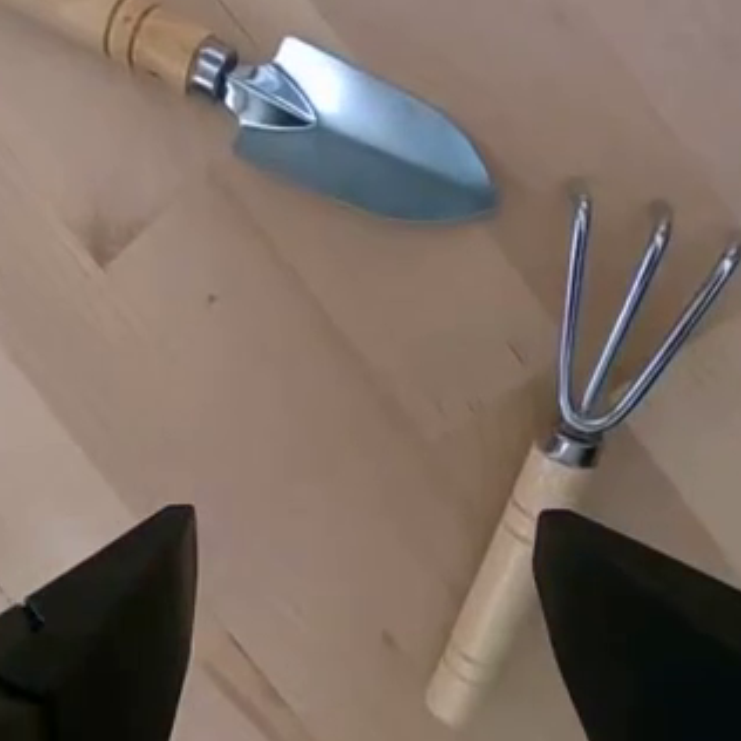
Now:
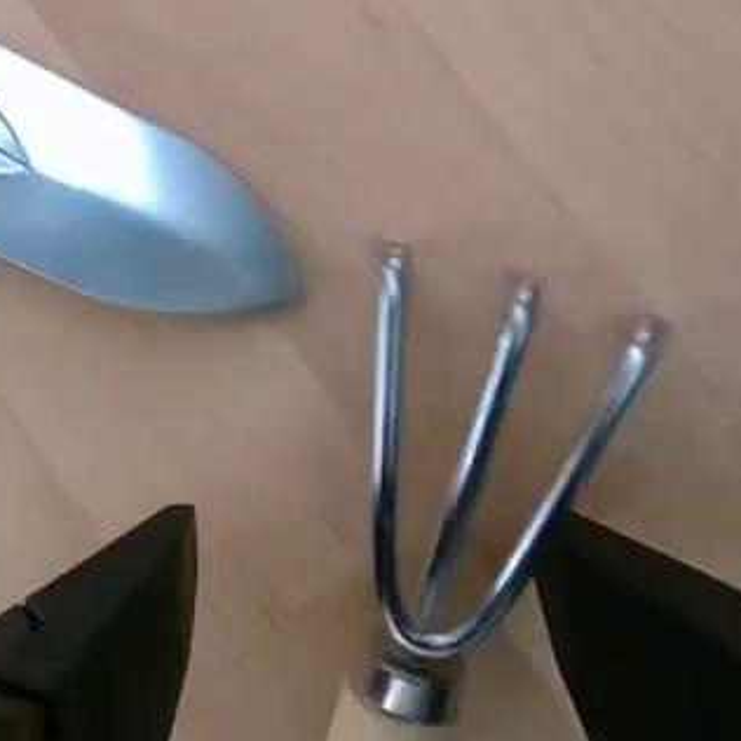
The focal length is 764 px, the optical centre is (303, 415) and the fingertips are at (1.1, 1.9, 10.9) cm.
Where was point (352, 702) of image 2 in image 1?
[538, 453]
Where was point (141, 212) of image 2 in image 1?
[396, 154]
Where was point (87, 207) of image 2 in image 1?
[359, 151]
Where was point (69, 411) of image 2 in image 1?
[342, 282]
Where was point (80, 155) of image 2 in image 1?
[354, 116]
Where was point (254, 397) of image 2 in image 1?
[468, 274]
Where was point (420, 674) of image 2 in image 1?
[579, 440]
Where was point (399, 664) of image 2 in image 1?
[567, 434]
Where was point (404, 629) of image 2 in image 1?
[573, 415]
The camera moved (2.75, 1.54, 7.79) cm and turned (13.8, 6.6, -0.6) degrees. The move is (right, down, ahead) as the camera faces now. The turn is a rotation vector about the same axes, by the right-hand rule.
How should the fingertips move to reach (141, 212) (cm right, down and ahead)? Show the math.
Same point in image 1: (396, 154)
Lens distortion: small
Without the rotation = (396, 154) rotated by (-13.8, -6.6, 0.6) degrees = (306, 349)
Shift in x = 306 − 141 = 165 px
Pixels from centre = 306 − 303 = 3 px
Depth = (focal length × move right − pixels from centre × move ahead) / shift = (764 × 2.75 − 3 × 7.79) / 165 = (2101 − 23.37) / 165 = 2077.63 / 165 = 12.6 cm
Right of the camera = (x − centre x) × depth / focal length = (141 − 303) × 12.6 / 764 = -2.7 cm
Down from the camera = (y − centre y) × depth / focal length = (212 − 415) × 12.6 / 764 = -3.3 cm
Offset = (right, down, depth) − fingertips = (-2.7, -3.3, 12.6) − (1.1, 1.9, 10.9) = (-3.8, -5.2, 1.7) cm
Would closing now pinch that exact spot? no
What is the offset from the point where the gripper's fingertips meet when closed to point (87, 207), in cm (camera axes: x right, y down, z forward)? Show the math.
Same point in image 1: (359, 151)
Lens distortion: small
Without the rotation = (359, 151) rotated by (-13.8, -6.6, 0.6) degrees = (272, 345)
Shift in x = 272 − 87 = 185 px
Pixels from centre = 272 − 303 = -31 px
Depth = (focal length × move right − pixels from centre × move ahead) / shift = (764 × 2.75 − (-31) × 7.79) / 185 = (2101 − (-241.49)) / 185 = 2342.49 / 185 = 12.7 cm
Right of the camera = (x − centre x) × depth / focal length = (87 − 303) × 12.7 / 764 = -3.6 cm
Down from the camera = (y − centre y) × depth / focal length = (207 − 415) × 12.7 / 764 = -3.5 cm
Offset = (right, down, depth) − fingertips = (-3.6, -3.5, 12.7) − (1.1, 1.9, 10.9) = (-4.7, -5.4, 1.8) cm
Would closing now pinch that exact spot? no
